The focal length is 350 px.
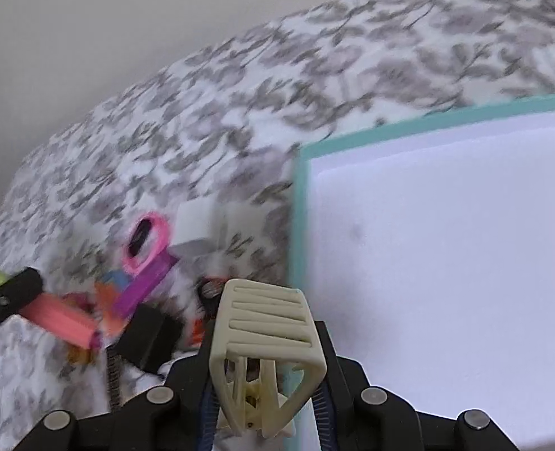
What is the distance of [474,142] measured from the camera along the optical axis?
8.79 inches

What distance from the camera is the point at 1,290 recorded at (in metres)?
0.137

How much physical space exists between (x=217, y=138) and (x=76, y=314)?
0.227 meters

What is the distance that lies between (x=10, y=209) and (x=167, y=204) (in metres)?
0.576

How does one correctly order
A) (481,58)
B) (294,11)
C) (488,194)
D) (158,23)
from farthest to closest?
(158,23) > (294,11) > (481,58) > (488,194)

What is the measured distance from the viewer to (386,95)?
0.283 metres

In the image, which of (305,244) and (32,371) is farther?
(32,371)

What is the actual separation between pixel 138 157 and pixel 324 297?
316 mm

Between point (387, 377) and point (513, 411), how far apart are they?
8.0cm

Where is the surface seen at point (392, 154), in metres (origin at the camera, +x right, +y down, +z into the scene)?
(0.087, -0.054, 0.248)

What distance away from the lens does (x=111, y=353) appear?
263mm

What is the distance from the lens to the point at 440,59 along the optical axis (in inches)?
10.91

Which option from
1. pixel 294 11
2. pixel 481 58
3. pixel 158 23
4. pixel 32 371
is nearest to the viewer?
pixel 481 58

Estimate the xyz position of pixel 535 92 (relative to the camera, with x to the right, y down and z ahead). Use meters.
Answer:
(0.219, -0.115, 0.218)

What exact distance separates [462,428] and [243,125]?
1.087 ft

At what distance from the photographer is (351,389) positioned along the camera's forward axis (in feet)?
0.267

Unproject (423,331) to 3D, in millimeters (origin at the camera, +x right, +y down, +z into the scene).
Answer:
(86, 61, 184)

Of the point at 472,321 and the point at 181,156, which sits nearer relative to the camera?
the point at 472,321

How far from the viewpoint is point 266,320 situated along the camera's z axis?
0.341 ft

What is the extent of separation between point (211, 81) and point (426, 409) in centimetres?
43.6

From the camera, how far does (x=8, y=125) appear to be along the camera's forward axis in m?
0.705

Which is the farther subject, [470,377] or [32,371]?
[32,371]

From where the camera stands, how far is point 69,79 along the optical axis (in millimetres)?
586
